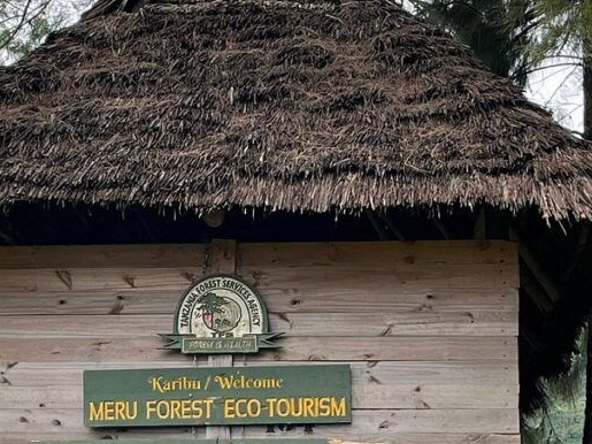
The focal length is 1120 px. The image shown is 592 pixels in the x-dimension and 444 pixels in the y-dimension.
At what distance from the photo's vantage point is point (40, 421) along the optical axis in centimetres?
596

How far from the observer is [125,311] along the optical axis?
6087 millimetres

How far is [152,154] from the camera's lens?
5942 mm

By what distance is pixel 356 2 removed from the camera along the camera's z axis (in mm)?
7236

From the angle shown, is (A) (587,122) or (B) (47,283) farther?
(A) (587,122)

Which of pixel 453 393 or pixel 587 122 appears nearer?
pixel 453 393

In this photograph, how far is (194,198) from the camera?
566 centimetres

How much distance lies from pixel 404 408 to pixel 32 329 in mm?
2070

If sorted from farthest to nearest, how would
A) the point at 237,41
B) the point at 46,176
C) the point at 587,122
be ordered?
the point at 587,122
the point at 237,41
the point at 46,176

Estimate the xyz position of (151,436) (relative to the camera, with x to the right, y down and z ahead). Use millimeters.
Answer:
(-767, 1137, 5863)

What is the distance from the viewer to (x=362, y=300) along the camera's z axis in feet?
19.8

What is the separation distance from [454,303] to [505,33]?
18.9ft

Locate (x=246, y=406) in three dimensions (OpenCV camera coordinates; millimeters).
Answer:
(-259, 969, 5847)

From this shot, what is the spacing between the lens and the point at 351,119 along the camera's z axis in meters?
6.26

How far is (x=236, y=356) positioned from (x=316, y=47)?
6.68ft

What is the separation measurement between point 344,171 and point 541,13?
6.29 feet

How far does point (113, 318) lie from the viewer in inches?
240

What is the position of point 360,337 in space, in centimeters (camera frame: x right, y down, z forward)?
(34, 61, 597)

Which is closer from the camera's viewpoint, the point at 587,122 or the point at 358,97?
the point at 358,97

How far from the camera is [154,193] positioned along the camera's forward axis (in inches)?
224

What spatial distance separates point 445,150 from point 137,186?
1.61 meters

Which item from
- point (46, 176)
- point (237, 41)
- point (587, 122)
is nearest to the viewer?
point (46, 176)

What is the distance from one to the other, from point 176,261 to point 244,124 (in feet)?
2.76
